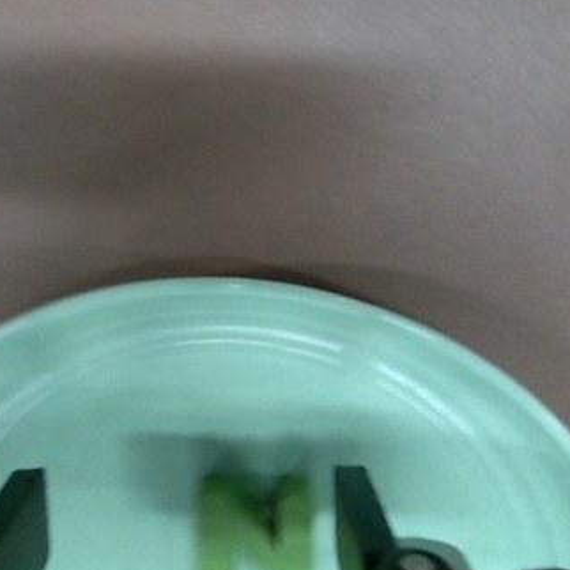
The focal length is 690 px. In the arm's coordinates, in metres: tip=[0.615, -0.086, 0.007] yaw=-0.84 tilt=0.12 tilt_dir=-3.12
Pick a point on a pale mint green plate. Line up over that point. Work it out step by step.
Pale mint green plate: pixel (133, 388)
Spot straight below the gripper: (193, 478)
Offset right in the image ≈ -0.013 m
Offset up in the image ≈ 0.024 m
Image right, in the arm's axes = (cos(yaw), sin(yaw)) = (cos(-0.84), sin(-0.84)) = (0.667, -0.745)
Image up, in the arm's axes = (-sin(yaw), cos(yaw)) = (0.745, 0.667)
Move = offset right · image right + offset up · image up = -0.013 · (0.667, -0.745) + 0.024 · (0.745, 0.667) = (0.009, 0.026) m
New position = tip + move = (0.615, -0.086) + (0.009, 0.026) = (0.624, -0.060) m
Length of the move = √(0.009² + 0.026²) = 0.028 m
Lined up already (within 0.02 m)? 0.028 ≥ 0.02, so no
